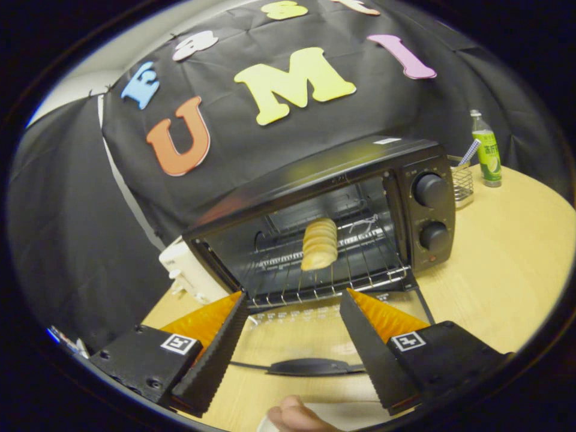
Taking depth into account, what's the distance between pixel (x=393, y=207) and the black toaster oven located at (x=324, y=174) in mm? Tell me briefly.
Best guess: 81 mm.
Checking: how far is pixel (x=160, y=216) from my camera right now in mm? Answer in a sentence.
Its depth is about 766 mm.
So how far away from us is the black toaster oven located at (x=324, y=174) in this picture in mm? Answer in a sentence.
I'd estimate 183 mm.
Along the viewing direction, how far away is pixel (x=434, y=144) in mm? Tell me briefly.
136 mm.
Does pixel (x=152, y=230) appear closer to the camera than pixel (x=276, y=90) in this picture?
no
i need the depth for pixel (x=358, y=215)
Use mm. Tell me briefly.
Depth: 373 mm.
